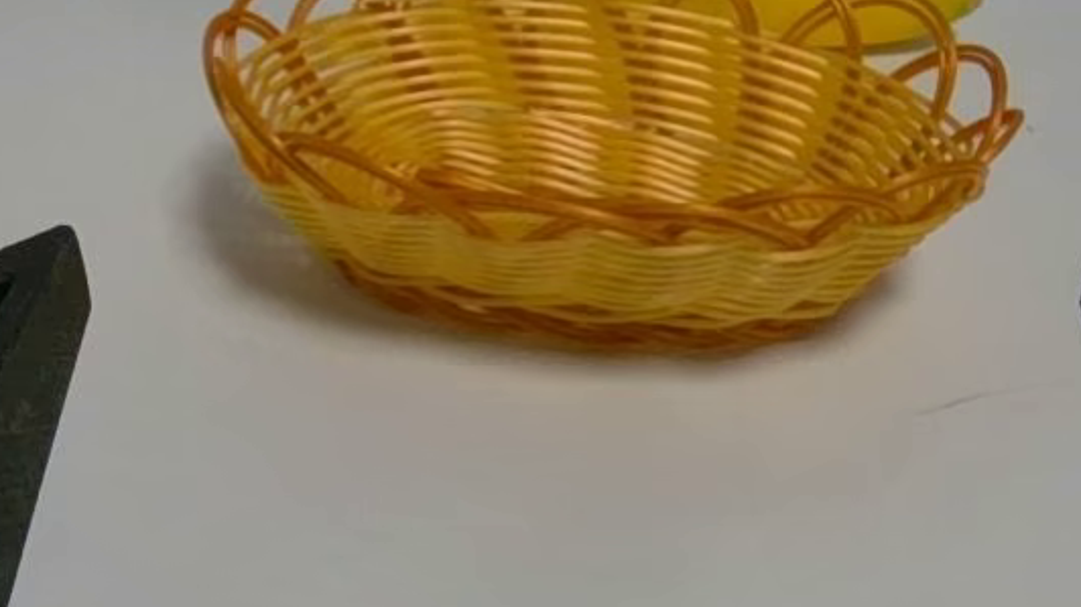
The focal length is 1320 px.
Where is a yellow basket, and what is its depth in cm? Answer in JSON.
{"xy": [651, 141], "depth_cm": 34.2}
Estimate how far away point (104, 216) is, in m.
0.350
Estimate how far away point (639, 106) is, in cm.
34.2
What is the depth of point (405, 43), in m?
0.341
